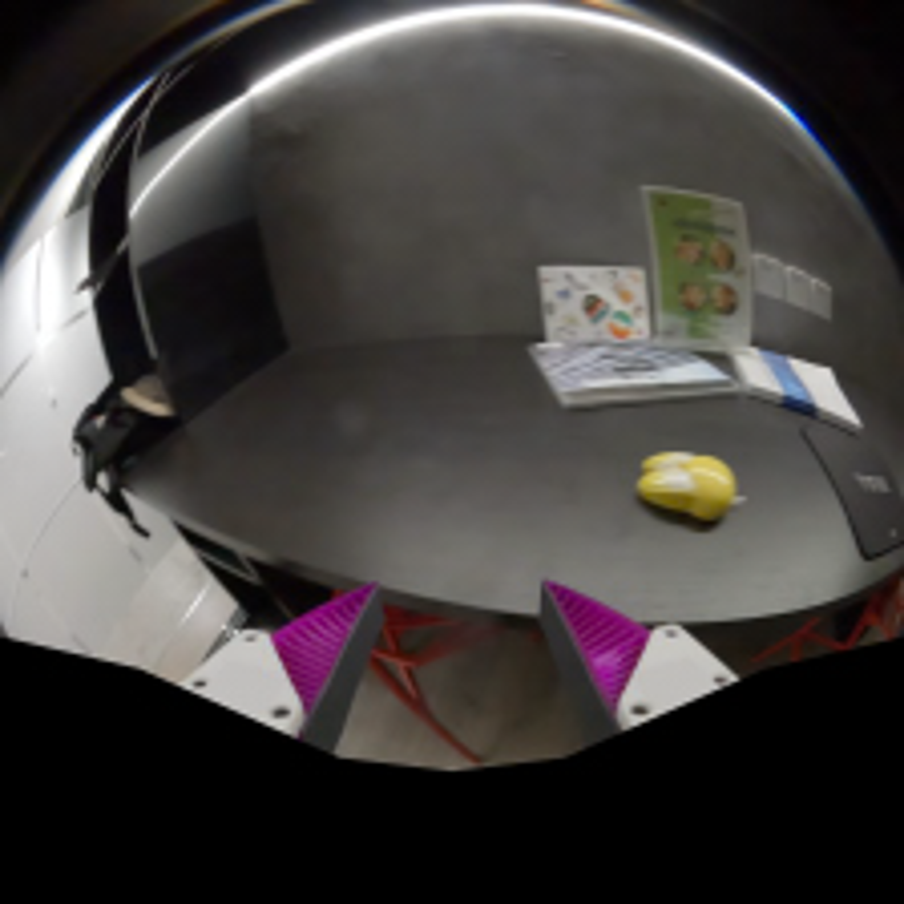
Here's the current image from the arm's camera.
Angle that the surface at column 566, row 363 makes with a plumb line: 90°
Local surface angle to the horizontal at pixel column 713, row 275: 90°
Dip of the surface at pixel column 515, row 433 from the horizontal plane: 0°
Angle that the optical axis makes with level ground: 34°
